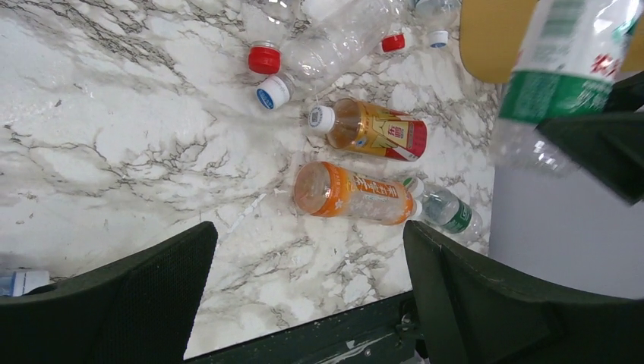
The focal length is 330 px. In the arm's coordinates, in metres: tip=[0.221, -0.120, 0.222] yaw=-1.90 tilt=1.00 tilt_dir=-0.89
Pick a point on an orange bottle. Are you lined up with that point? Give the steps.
Orange bottle: at (367, 129)
Going straight down, the gripper lands at: (169, 192)
Error right in the image ~ 0.209 m
Error up in the image ~ 0.066 m
Image right, in the arm's axes = (cos(yaw), sin(yaw)) = (cos(-1.90), sin(-1.90)) = (-0.323, -0.946)
Image up, in the arm's axes = (-sin(yaw), cos(yaw)) = (0.946, -0.323)
Move = error right * image right + error up * image up = 0.209 * (-0.323, -0.946) + 0.066 * (0.946, -0.323) = (-0.005, -0.219) m
Goal = tip + move = (0.221, -0.120) + (-0.005, -0.219) = (0.216, -0.339) m
Length of the move = sqrt((-0.005)**2 + (-0.219)**2) = 0.219 m
Lined up (within 0.02 m)? 0.219 >= 0.02, so no
